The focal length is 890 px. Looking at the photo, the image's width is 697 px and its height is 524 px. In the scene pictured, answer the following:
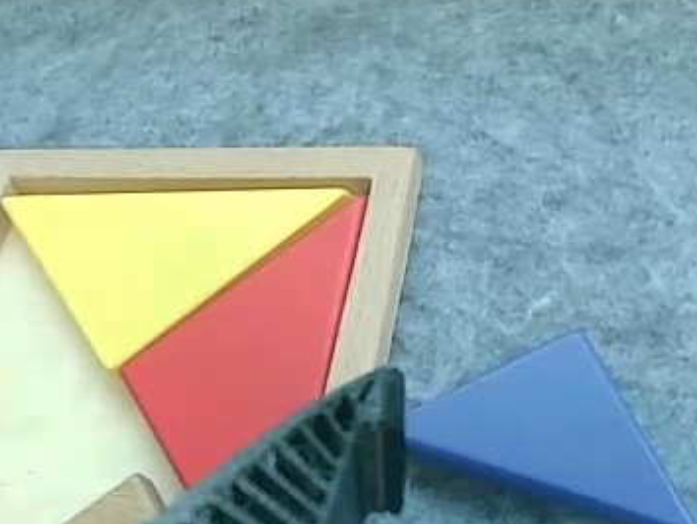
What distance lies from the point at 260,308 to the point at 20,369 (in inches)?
2.51

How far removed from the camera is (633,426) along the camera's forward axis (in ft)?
0.542

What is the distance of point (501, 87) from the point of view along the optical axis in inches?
9.04

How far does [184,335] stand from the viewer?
206mm

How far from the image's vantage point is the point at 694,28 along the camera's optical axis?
221mm

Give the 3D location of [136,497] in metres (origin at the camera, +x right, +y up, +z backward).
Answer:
(-0.042, -0.048, -0.189)

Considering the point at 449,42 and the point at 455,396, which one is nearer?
the point at 455,396

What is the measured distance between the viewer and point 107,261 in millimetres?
223

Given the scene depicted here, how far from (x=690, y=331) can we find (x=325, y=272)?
0.266ft

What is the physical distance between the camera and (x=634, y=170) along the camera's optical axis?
0.670 feet

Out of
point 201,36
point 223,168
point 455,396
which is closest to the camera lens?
point 455,396

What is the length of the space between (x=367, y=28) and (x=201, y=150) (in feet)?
0.200

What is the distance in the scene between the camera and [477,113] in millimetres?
227

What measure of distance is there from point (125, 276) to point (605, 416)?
117 millimetres

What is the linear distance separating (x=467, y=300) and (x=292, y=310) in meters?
0.039

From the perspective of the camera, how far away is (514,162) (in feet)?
0.708

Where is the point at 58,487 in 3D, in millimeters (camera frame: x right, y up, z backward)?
(-62, -49, -206)

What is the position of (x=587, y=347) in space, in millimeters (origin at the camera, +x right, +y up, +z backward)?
(48, -17, -176)

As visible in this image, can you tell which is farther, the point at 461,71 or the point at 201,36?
the point at 201,36

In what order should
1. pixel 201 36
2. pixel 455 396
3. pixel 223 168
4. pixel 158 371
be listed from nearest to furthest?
1. pixel 455 396
2. pixel 158 371
3. pixel 223 168
4. pixel 201 36

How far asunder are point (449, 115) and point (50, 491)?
0.128 meters

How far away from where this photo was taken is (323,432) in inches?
4.64

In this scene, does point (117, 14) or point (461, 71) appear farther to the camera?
point (117, 14)
